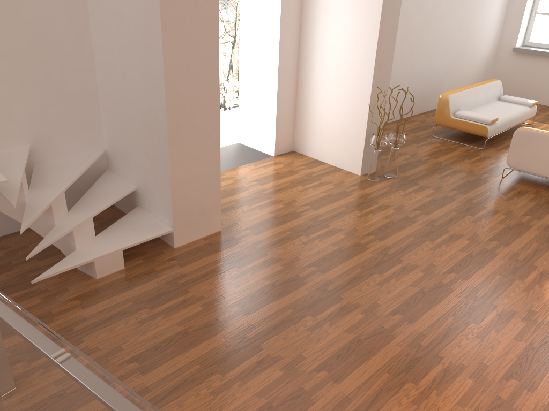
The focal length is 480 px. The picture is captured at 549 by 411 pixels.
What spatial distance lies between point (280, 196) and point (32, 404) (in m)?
3.62

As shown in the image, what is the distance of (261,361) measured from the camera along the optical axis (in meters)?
2.90

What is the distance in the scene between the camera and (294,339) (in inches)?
122

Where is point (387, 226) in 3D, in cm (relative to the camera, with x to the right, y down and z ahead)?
(108, 20, 455)

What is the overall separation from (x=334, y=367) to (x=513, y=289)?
174cm

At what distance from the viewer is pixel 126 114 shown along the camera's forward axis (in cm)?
399

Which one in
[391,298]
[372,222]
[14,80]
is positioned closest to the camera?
[391,298]

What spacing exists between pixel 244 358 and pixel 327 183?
2901mm

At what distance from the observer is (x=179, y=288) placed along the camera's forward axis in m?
3.53

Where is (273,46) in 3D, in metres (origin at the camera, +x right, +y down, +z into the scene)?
(-0.01, -1.89, 5.64)

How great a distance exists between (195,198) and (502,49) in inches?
331

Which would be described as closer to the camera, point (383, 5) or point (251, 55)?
point (383, 5)

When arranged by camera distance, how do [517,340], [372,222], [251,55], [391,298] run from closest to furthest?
[517,340] < [391,298] < [372,222] < [251,55]

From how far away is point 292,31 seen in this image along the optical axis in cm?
565

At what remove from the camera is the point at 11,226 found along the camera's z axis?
4136mm

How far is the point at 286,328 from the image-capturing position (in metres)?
3.18

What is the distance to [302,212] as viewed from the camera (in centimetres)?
475

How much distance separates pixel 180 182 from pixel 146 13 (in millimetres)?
1273

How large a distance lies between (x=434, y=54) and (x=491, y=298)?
5.70 m

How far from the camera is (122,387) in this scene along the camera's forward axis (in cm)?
174

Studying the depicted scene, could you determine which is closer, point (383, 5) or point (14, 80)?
point (14, 80)

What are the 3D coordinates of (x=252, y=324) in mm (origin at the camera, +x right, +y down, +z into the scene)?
(-146, 804, 3203)

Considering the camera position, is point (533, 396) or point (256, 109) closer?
point (533, 396)
